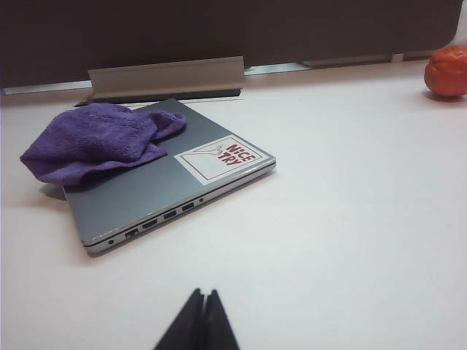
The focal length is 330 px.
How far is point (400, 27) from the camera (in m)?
0.688
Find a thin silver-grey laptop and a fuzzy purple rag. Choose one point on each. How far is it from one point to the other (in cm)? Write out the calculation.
Thin silver-grey laptop: at (209, 160), depth ≈ 41.5 cm
Fuzzy purple rag: at (93, 138), depth ≈ 41.8 cm
Offset in the image plane ≈ 14.9 cm
Depth offset = 41.8 − 41.5 = 0.3 cm
Straight-line distance = √(offset in the image plane² + depth offset²) = √(14.9² + 0.3²) = 14.9 cm
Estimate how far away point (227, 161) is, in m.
0.408
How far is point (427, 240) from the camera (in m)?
0.288
